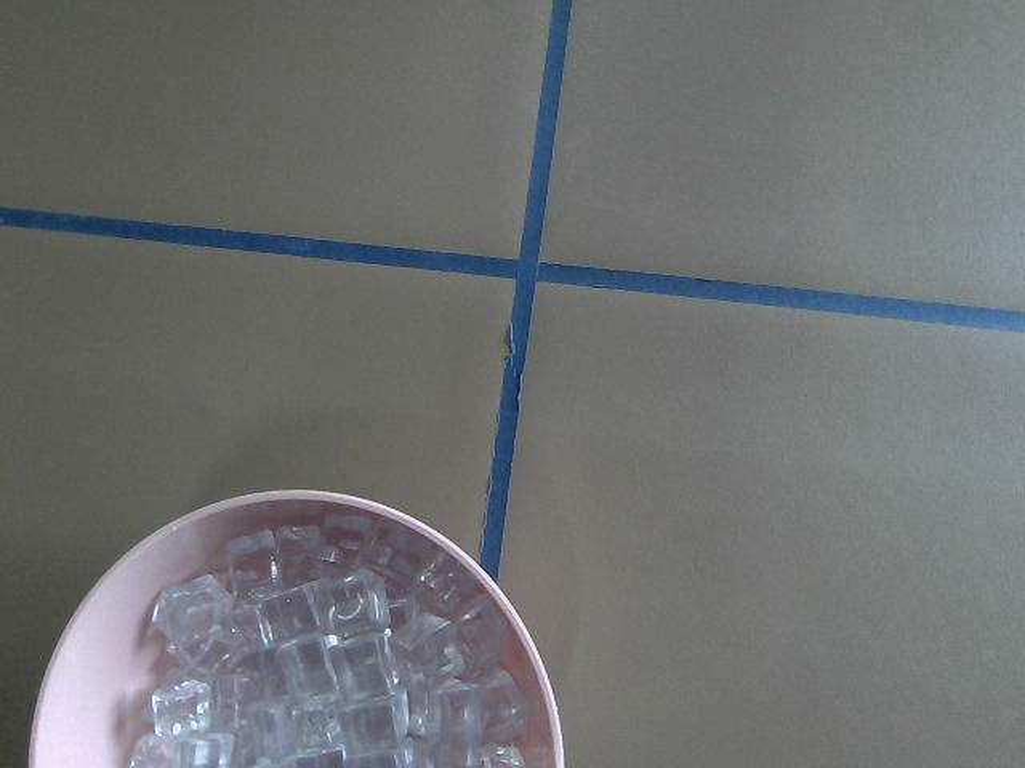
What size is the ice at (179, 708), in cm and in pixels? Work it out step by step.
Real size ~ 2.3 cm
Edges: (152, 708), (209, 708)
Size in pixels = 209 - 152 = 57 px
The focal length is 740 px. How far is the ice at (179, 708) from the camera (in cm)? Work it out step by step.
Distance = focal length * real size / size in pixels = 740 * 2.3 / 57 = 29.9 cm
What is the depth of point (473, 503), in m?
0.375
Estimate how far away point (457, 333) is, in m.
0.383
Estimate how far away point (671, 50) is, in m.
0.389
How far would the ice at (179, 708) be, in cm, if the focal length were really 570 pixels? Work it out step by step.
Distance = focal length * real size / size in pixels = 570 * 2.3 / 57 = 23.0 cm
